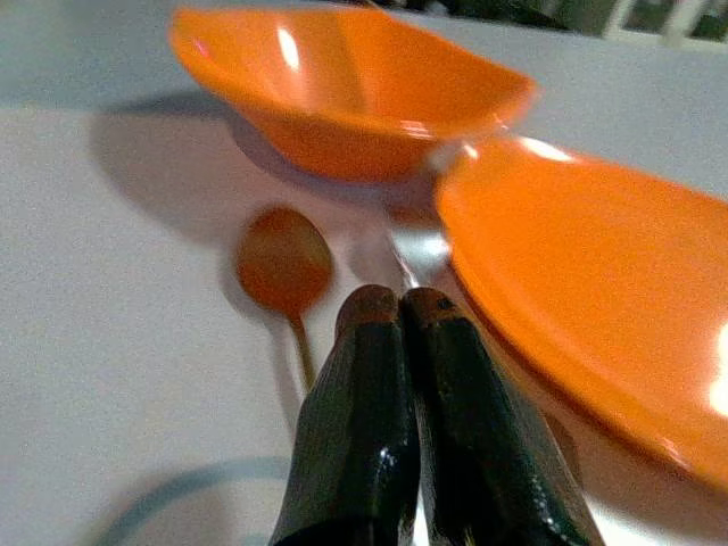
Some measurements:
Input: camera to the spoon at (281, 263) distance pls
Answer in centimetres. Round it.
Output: The spoon at (281, 263) sits about 18 cm away.
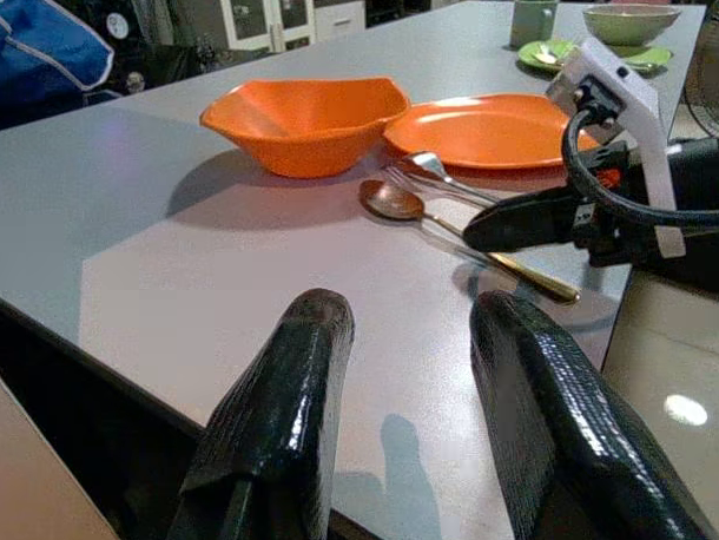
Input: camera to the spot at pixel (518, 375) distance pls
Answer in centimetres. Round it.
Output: The spot at pixel (518, 375) sits about 7 cm away.
